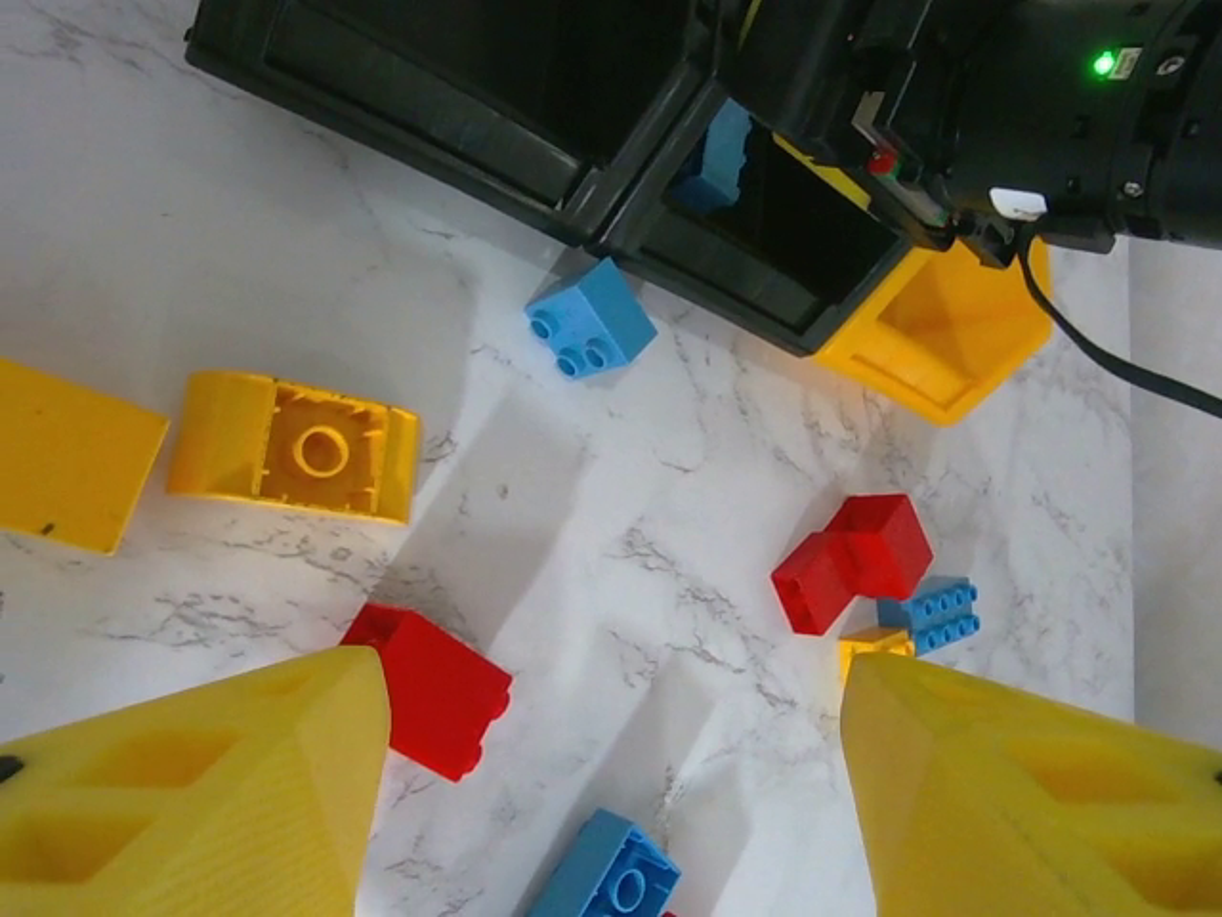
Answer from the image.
From the yellow brick @ (79, 449) to the red lego @ (447, 692) it is 103 mm.
The true width of the blue brick @ (592, 319) is 34 mm.
